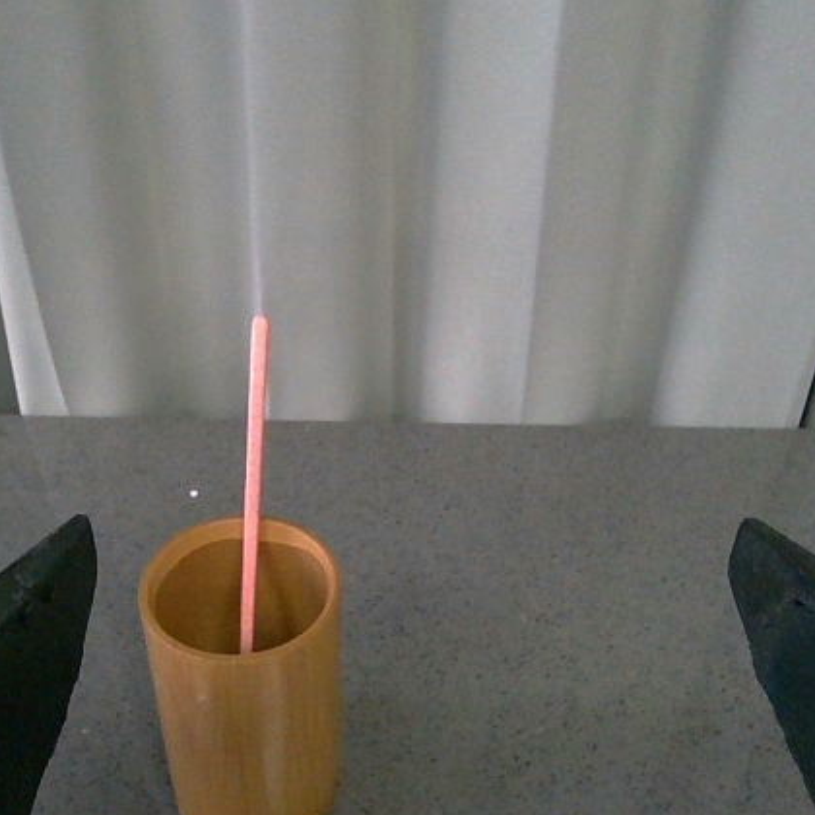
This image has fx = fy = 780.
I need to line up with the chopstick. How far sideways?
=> left 0.045 meters
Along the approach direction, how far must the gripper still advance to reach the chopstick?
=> 0.192 meters
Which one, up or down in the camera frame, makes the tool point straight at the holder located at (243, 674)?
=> down
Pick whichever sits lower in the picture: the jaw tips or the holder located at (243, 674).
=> the holder located at (243, 674)
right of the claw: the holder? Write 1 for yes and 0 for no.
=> 0
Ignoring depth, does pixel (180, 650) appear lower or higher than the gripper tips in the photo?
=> lower
